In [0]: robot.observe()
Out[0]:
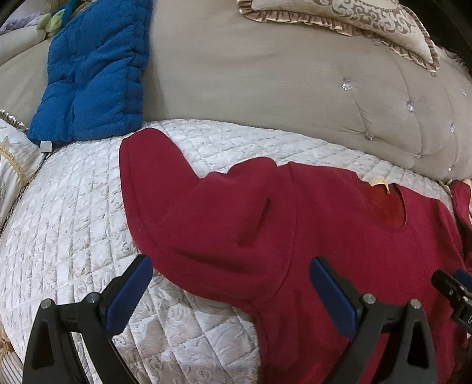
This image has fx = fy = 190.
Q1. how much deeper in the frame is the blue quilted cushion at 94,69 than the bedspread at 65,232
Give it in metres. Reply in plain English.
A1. Relative to the camera, the blue quilted cushion at 94,69 is deeper than the bedspread at 65,232 by 0.12 m.

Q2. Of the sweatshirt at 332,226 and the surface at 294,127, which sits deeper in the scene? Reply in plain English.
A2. Seen from the camera, of the sweatshirt at 332,226 and the surface at 294,127 the further one is the surface at 294,127.

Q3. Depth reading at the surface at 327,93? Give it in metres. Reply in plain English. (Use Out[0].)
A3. The surface at 327,93 lies at roughly 0.31 m from the camera.

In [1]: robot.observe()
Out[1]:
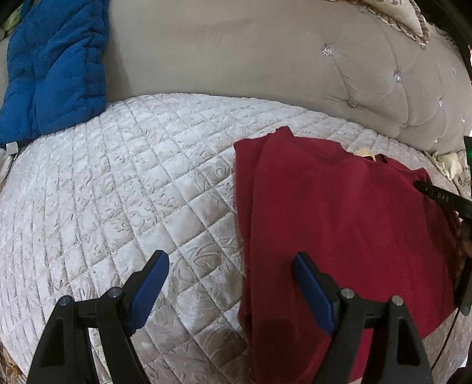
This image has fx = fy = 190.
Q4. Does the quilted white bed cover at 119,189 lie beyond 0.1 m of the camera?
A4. Yes

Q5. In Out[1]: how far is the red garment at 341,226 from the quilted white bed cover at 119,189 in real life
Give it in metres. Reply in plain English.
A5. Measured in 3D, the distance from the quilted white bed cover at 119,189 to the red garment at 341,226 is 0.23 m.

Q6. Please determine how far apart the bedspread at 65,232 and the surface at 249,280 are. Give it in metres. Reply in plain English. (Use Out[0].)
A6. The segment joining the bedspread at 65,232 and the surface at 249,280 has a length of 0.25 m.

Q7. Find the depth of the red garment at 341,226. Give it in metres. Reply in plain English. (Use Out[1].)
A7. The picture puts the red garment at 341,226 at a depth of 0.14 m.

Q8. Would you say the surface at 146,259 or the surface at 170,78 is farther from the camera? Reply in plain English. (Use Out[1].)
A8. Depth comparison of the surface at 146,259 and the surface at 170,78: the farther is the surface at 170,78.

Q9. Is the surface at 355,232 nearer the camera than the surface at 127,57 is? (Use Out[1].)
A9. Yes

